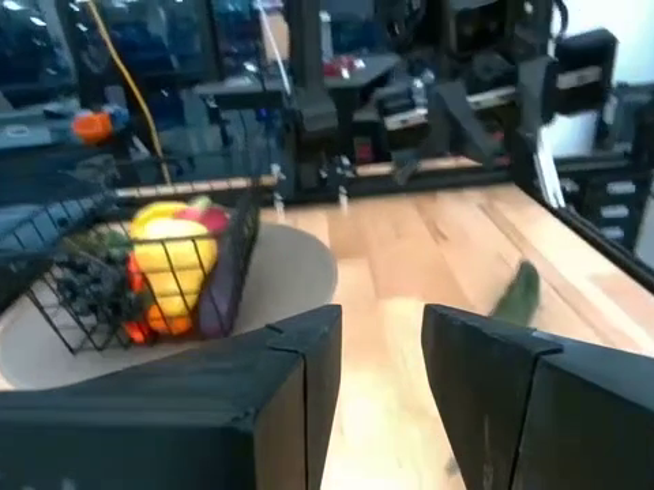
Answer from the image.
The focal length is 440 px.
Compute the depth of the basket near 145,278 in camera coordinates. 0.433m.
